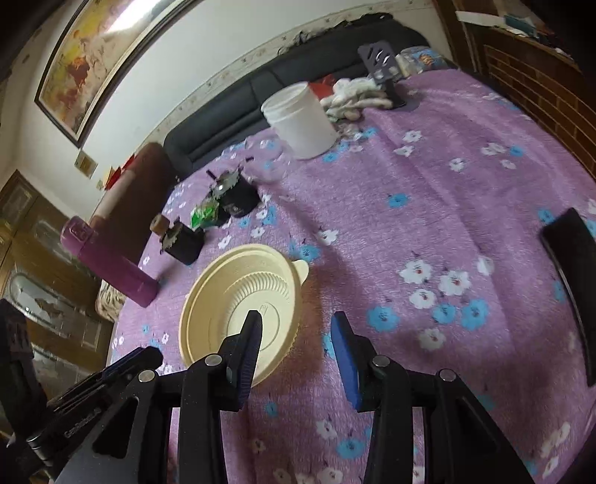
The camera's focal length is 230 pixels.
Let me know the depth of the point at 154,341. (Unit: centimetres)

About 32.1 cm from the camera.

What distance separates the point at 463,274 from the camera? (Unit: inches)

The camera is 6.1 in from the point at 463,274.

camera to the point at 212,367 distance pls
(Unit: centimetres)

Roughly 7.3 cm.

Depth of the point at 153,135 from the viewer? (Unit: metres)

I'd say 1.446 m.

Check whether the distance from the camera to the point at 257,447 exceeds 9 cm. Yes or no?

Yes.

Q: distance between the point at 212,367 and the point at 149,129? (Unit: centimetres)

Just about 207.5 cm.

